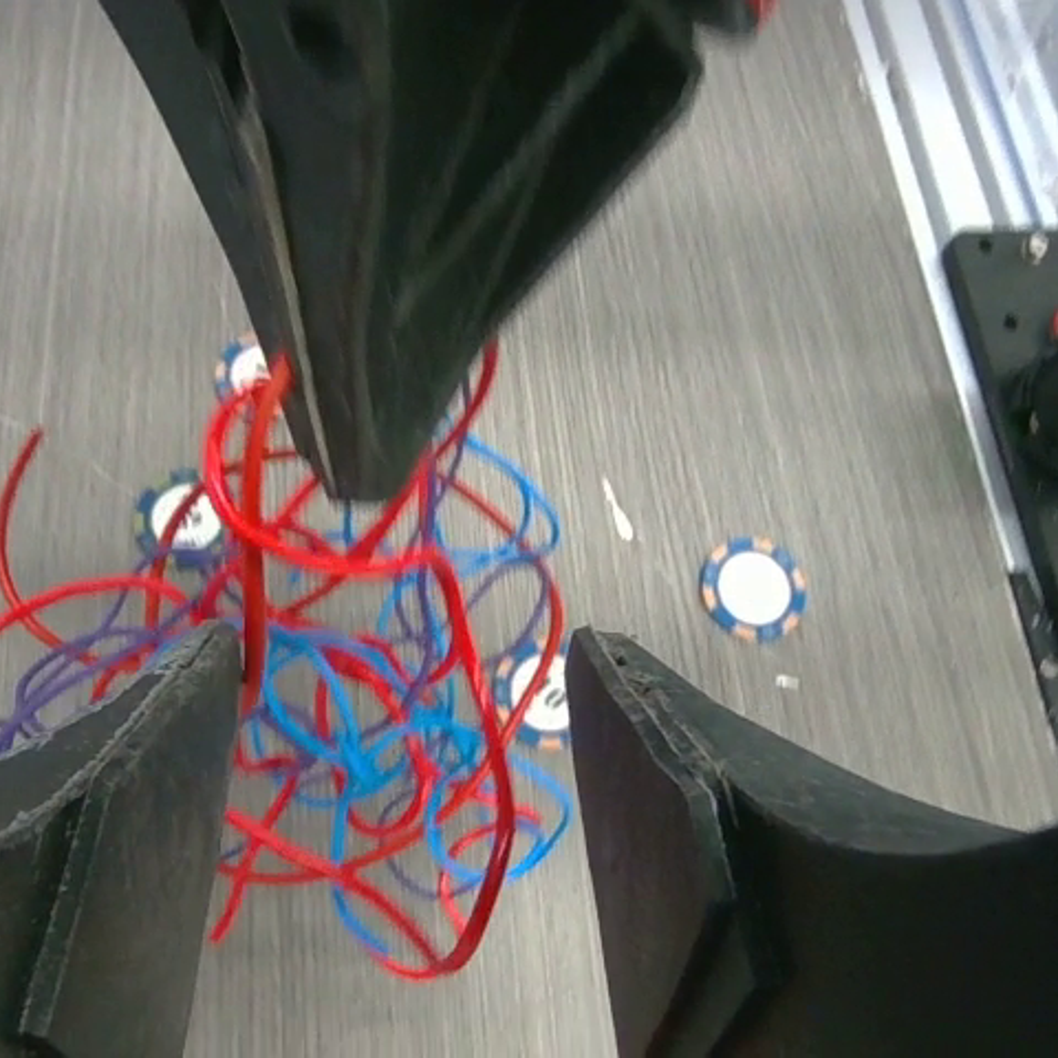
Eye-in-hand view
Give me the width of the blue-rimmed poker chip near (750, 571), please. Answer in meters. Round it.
0.04 meters or so.
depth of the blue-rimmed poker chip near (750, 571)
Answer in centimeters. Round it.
The depth is 36 centimeters.
